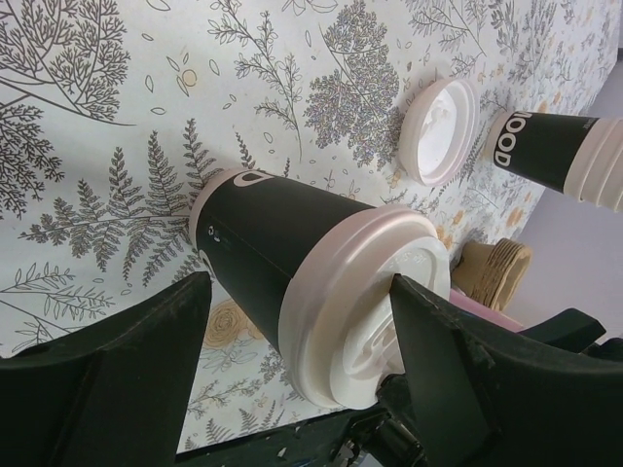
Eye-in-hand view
The camera is separated from the loose white lid at (440, 131) by 336 mm.
Between the spot at (362, 62) and the spot at (89, 397), the lens is nearest to the spot at (89, 397).
The distance between the lens and the spot at (233, 288) is 176 mm.
The camera is separated from the spot at (242, 441) by 351 mm.
Looking at the spot at (490, 118) and the spot at (287, 168), the camera sits closer to the spot at (287, 168).
